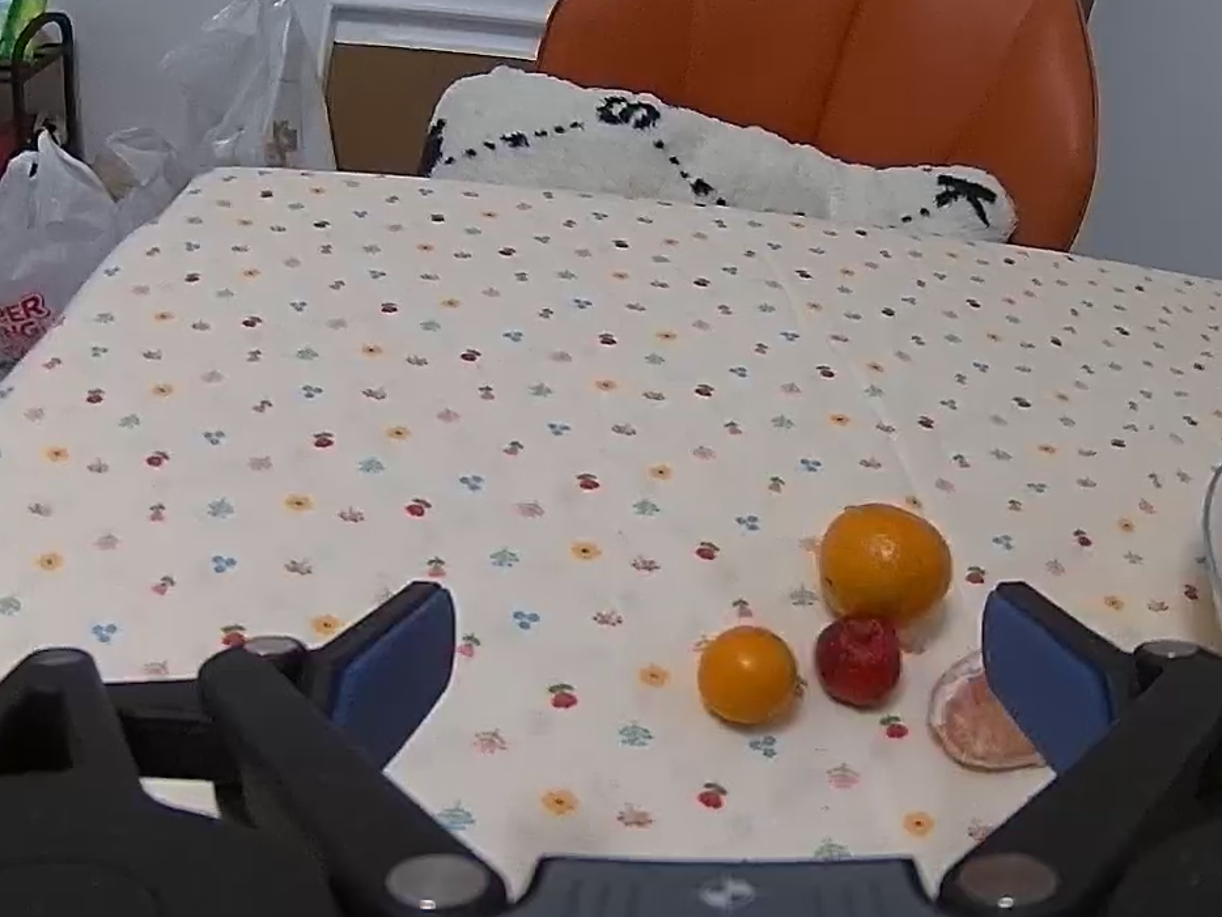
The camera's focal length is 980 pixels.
1. Which way should a virtual pan shift the view, left or right, so that the rack at x=25, y=72 drifts toward the edge?
A: right B: left
A: right
2. If this photo were mirrored side-to-side, on which side of centre would the rack at x=25, y=72 be: right or left?
A: right B: left
A: right
3. In a selfie-style mirrored version of this photo, is the red fruit at x=853, y=650 on the left side?
A: no B: yes
B: yes
4. If this image were projected onto a see-through screen, is the red fruit at x=853, y=650 on the left or right for viewers behind the screen?
A: left B: right
A: left
